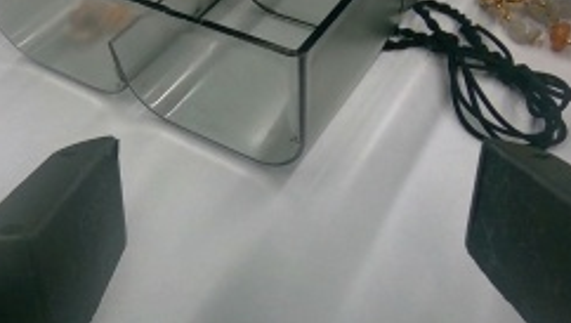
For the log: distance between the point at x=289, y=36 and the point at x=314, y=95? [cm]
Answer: 6.4 cm
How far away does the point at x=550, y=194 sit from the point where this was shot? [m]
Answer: 0.078 m
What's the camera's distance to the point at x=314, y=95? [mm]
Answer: 120 mm
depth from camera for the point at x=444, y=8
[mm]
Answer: 183 mm
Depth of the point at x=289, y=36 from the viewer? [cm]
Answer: 17.8 cm
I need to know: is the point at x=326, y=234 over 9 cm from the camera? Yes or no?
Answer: Yes
